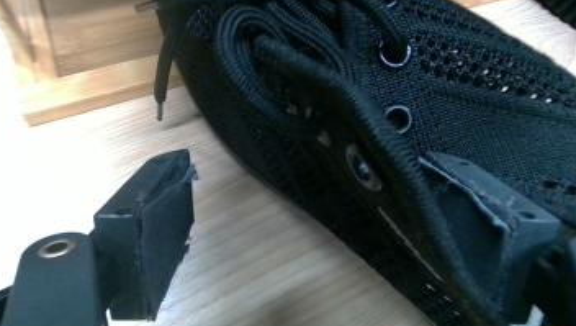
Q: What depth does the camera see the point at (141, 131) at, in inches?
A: 7 in
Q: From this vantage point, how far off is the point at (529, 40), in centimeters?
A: 27 cm
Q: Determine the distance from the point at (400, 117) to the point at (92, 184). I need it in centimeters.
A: 14 cm
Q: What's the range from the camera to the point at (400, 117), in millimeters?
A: 134 mm
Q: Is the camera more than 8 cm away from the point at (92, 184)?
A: Yes
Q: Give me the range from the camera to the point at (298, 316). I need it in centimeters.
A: 15 cm
